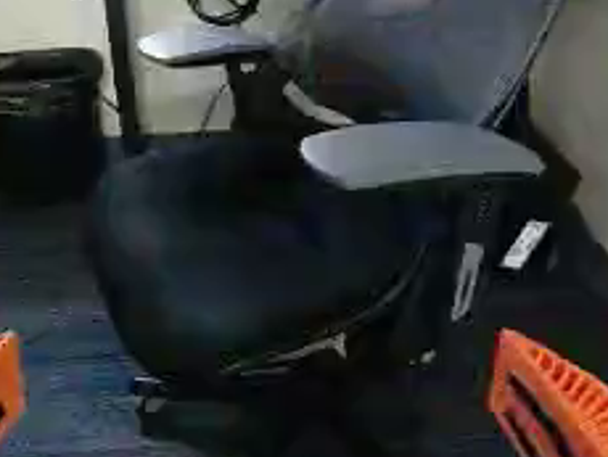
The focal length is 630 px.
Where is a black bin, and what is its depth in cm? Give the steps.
Position in the image: (35, 101)
Opposite edges: (31, 52), (35, 200)
Apparent span = √((35 - 31)² + (200 - 52)²) = 148 px
Actual span ≈ 43.3 cm
Distance from the camera = focal length × actual span / apparent span = 630 × 43.3 / 148 = 184.3 cm
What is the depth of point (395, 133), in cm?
60.4
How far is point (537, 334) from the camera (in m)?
1.437
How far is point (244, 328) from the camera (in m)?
0.726
